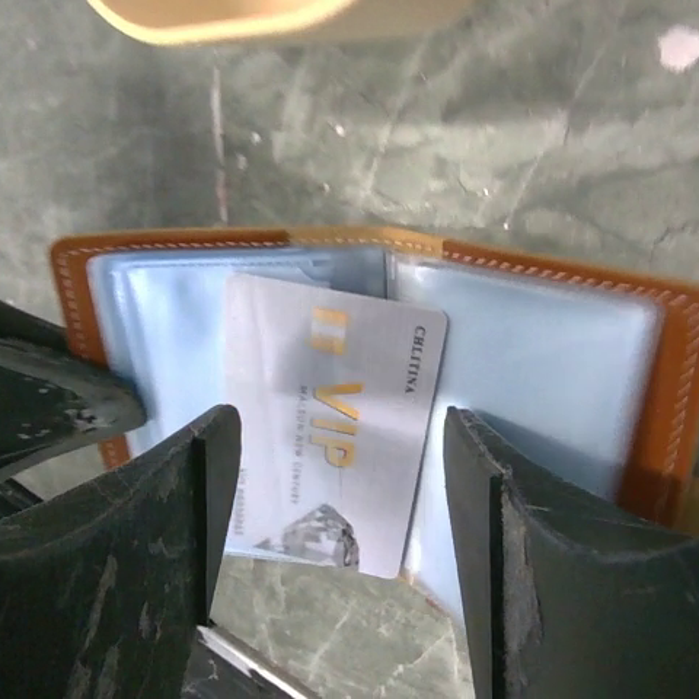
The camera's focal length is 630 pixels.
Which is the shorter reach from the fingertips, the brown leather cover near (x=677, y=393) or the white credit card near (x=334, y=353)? The white credit card
